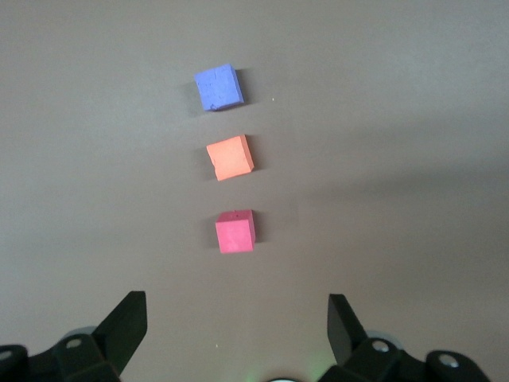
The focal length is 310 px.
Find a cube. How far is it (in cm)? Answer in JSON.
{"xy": [218, 83], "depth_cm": 49.2}
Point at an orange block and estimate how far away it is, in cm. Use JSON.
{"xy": [231, 155], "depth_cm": 52.5}
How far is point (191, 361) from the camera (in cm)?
70.0
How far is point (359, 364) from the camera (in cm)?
9.5
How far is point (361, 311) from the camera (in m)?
0.635
